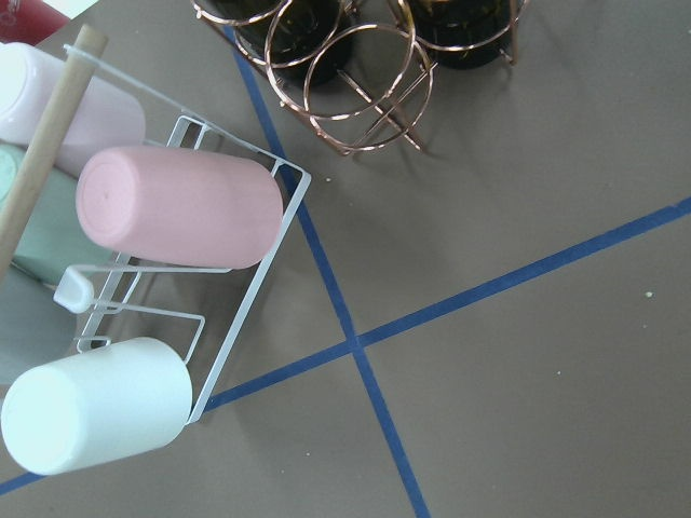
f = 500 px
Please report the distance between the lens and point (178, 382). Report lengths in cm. 31.7 cm
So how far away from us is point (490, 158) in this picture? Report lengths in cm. 35.7 cm
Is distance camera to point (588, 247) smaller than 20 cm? no
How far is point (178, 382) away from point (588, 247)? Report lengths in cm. 28.1 cm
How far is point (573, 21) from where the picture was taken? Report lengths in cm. 34.7 cm
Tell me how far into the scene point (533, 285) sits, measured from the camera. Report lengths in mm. 342 mm
